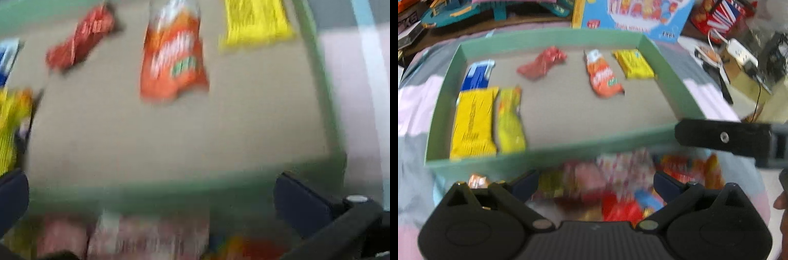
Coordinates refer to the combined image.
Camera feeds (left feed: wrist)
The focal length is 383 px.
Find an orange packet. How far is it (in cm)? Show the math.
Position in the image: (174, 56)
Opposite edges: (143, 50), (202, 43)
Size in pixels = sqrt((202 - 143)**2 + (50 - 43)**2) = 59 px
Physical size ~ 5.3 cm
Distance = focal length * physical size / size in pixels = 383 * 5.3 / 59 = 34.4 cm
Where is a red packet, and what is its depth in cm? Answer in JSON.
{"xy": [83, 38], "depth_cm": 37.6}
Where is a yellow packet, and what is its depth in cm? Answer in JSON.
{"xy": [254, 11], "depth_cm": 31.8}
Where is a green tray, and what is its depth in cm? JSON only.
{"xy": [309, 32], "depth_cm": 25.4}
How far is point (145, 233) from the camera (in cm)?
24.1
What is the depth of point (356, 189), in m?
0.22
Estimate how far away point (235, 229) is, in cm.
23.6
